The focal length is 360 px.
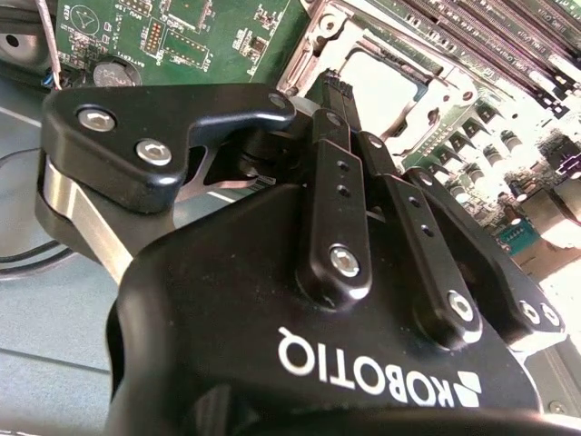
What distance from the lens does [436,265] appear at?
7.4 centimetres

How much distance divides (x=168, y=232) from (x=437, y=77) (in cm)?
15.4

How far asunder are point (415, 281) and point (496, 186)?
18.9 centimetres

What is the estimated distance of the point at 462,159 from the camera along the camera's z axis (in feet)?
0.680

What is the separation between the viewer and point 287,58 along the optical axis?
173 millimetres

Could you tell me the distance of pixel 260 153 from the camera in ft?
0.347

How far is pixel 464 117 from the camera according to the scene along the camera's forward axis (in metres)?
0.194

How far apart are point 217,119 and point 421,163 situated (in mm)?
160

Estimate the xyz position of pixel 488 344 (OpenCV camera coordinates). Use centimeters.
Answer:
(4.0, 2.6, 7.2)

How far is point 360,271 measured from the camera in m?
0.064

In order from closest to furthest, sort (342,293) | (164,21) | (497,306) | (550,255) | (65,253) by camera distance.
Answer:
(342,293) < (497,306) < (65,253) < (164,21) < (550,255)

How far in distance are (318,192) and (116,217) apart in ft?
0.131

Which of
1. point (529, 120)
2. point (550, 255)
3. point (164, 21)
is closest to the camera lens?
point (164, 21)

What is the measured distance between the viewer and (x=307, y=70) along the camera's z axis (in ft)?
0.561

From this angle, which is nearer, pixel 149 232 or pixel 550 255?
pixel 149 232

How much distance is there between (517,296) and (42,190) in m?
0.112

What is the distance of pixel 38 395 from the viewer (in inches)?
4.66

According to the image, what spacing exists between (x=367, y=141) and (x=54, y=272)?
0.439 feet

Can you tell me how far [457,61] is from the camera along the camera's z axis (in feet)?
0.564

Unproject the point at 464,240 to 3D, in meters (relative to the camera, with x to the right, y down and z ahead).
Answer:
(0.048, 0.006, 0.098)

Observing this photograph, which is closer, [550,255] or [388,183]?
[388,183]

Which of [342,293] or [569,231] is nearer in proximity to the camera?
[342,293]

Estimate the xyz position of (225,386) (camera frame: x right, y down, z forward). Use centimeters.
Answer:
(-0.8, 2.1, 4.6)
